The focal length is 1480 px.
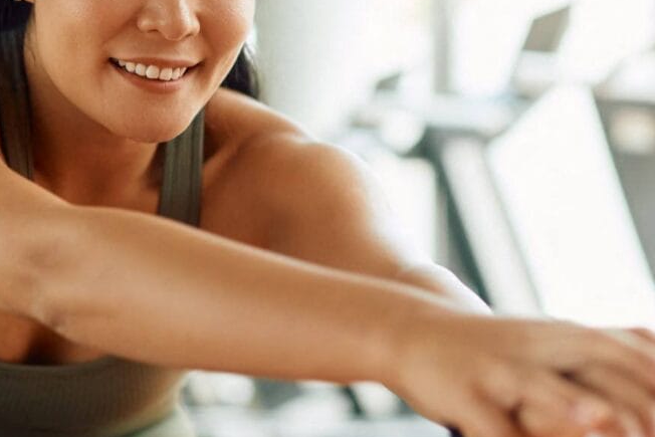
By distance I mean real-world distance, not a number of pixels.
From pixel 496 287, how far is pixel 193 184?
411 centimetres

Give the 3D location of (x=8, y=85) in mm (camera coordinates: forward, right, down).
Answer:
(1337, -292, -121)

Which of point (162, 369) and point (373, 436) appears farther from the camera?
point (373, 436)

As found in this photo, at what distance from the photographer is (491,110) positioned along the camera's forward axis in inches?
205

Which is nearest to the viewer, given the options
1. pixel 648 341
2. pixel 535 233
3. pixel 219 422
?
pixel 648 341

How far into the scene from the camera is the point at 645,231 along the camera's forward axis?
435 centimetres

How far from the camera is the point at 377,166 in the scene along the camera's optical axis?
6280mm

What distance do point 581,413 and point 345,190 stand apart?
611 mm

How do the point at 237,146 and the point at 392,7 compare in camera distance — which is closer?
the point at 237,146

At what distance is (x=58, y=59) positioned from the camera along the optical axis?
3.89 ft

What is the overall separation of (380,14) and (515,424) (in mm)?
5819

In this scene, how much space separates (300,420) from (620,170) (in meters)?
1.86

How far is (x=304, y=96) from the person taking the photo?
17.5 ft

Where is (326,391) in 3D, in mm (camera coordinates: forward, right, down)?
(6509, -4, 754)

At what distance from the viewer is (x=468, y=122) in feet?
17.4

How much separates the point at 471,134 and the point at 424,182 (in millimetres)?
1481

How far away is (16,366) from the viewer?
4.26 ft

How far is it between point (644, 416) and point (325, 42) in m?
4.74

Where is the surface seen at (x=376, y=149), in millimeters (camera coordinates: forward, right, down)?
(5642, 186, -265)

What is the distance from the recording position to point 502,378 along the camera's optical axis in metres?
0.72

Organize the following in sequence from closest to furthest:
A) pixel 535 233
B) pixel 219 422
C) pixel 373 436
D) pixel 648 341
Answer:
pixel 648 341, pixel 373 436, pixel 219 422, pixel 535 233

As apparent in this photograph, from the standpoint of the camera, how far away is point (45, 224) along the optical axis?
0.91m
